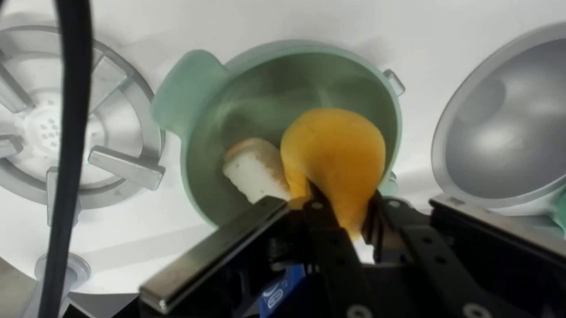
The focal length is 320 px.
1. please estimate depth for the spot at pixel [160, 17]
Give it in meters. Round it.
0.20 m.
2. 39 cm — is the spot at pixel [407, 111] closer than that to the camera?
Yes.
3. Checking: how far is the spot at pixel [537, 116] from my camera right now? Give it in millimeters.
265 mm.
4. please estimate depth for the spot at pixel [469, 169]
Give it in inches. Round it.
11 in.
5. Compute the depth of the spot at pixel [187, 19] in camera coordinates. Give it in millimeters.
199 mm.
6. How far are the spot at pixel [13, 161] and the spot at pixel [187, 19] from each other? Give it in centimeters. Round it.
16 cm.
